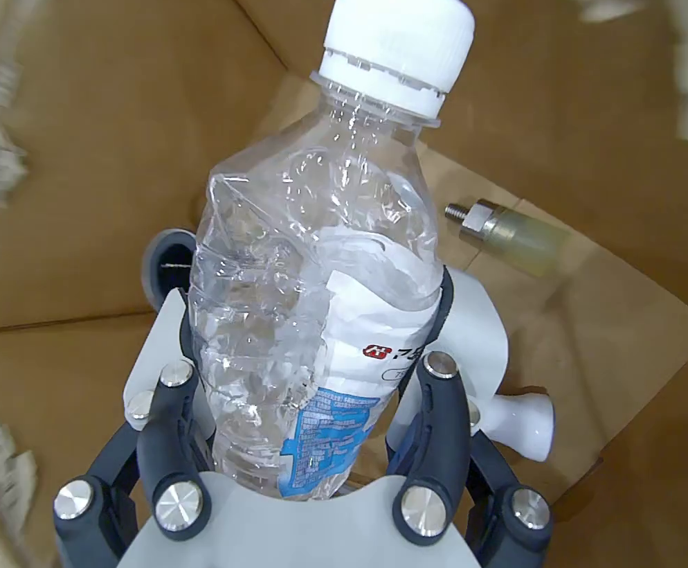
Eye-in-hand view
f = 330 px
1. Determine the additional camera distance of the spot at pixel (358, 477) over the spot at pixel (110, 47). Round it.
Seen from the camera, the spot at pixel (358, 477) lies further off than the spot at pixel (110, 47) by about 3 inches.
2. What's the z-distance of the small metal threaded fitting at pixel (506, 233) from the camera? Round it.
Seen from the camera, the small metal threaded fitting at pixel (506, 233) lies at a depth of 7 inches.
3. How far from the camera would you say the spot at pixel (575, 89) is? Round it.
The distance from the camera to the spot at pixel (575, 89) comes out to 4 inches.
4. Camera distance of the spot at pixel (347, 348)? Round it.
From where the picture was taken, the spot at pixel (347, 348) is about 3 inches away.
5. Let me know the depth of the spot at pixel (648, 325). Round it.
The spot at pixel (648, 325) has a depth from the camera of 7 inches.
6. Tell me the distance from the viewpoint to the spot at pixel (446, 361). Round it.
The range from the camera to the spot at pixel (446, 361) is 3 inches.
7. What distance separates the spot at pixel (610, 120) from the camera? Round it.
The depth of the spot at pixel (610, 120) is 4 inches.
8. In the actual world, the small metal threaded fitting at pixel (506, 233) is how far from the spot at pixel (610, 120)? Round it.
The spot at pixel (610, 120) lies at a distance from the small metal threaded fitting at pixel (506, 233) of about 3 inches.
